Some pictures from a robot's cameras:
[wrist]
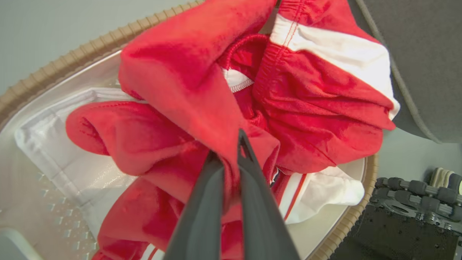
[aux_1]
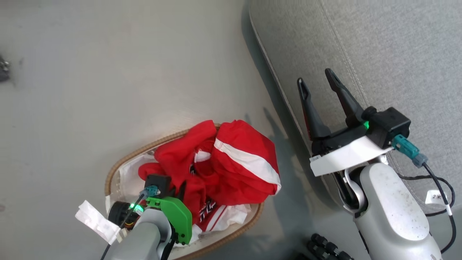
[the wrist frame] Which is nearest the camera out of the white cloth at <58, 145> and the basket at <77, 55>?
The basket
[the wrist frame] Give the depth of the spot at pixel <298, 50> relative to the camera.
16.0 cm
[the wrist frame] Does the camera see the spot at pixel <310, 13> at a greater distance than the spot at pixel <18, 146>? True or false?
True
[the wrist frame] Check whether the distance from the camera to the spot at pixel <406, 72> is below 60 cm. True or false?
True
